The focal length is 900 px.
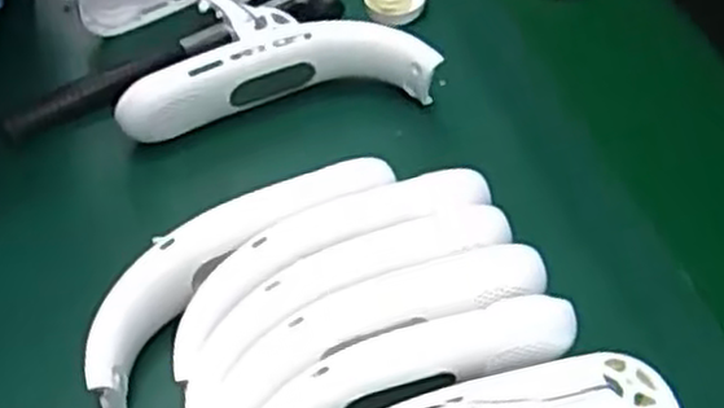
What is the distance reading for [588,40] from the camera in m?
0.685

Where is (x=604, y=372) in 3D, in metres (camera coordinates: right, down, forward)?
(0.114, 0.079, 0.427)

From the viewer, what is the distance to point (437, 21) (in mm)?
660

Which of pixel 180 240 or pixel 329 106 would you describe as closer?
pixel 180 240

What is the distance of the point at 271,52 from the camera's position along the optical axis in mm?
561

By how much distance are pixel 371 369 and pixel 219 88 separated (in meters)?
0.231

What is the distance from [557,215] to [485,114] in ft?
0.291

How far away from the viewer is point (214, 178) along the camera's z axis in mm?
562

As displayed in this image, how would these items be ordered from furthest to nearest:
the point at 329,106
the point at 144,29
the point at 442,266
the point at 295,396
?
the point at 144,29
the point at 329,106
the point at 442,266
the point at 295,396

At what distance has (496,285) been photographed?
433mm

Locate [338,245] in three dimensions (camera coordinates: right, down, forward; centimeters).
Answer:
(-1.2, 2.1, 44.6)

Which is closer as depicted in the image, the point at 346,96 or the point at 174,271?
the point at 174,271

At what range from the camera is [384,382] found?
1.325 ft

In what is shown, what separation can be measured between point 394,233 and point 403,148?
14.3 centimetres

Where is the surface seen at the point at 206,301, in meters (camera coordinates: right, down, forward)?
(-0.075, 0.047, 0.431)

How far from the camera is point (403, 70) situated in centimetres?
57.7

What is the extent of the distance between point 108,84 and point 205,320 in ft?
0.729

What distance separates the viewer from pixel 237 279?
43.7 cm

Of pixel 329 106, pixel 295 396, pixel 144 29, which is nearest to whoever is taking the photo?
pixel 295 396

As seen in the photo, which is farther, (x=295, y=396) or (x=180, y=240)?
(x=180, y=240)

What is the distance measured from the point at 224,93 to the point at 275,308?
188 mm

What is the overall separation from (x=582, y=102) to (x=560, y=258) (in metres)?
0.154

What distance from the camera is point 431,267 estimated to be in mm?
439
